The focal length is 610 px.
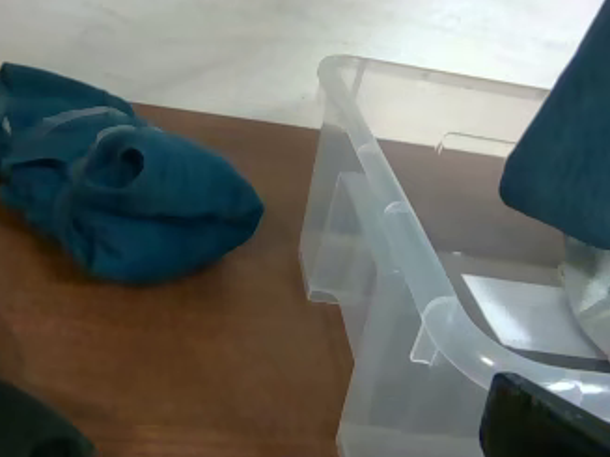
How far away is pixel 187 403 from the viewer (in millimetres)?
309

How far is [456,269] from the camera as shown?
46.9cm

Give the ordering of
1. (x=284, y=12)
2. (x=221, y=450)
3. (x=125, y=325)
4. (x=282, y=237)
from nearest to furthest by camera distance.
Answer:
(x=221, y=450)
(x=125, y=325)
(x=282, y=237)
(x=284, y=12)

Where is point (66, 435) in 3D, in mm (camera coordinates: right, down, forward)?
(-96, 84, 234)

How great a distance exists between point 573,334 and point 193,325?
252 mm

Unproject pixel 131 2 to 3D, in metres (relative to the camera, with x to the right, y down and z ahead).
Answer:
(-0.165, -0.215, 0.548)

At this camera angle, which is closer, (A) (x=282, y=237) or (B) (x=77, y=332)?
(B) (x=77, y=332)

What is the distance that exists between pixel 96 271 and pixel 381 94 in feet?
0.710

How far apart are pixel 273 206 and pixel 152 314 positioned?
0.170 metres

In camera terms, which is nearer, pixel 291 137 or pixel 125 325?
pixel 125 325

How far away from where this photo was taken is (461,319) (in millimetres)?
197

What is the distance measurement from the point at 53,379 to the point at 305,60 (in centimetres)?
41.7

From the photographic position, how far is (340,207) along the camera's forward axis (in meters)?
0.359

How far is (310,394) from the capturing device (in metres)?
0.338

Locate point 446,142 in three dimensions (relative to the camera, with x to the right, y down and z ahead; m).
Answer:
(0.094, -0.059, 0.437)

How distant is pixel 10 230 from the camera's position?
15.07 inches

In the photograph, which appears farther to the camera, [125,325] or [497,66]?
[497,66]

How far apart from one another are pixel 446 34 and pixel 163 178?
38.1 cm

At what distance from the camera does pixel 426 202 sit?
46.3 cm

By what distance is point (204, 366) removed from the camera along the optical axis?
33.2 centimetres

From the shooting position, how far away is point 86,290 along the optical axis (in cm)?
35.7

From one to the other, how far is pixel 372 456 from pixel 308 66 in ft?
1.410

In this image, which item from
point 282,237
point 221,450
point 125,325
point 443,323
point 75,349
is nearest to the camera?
point 443,323
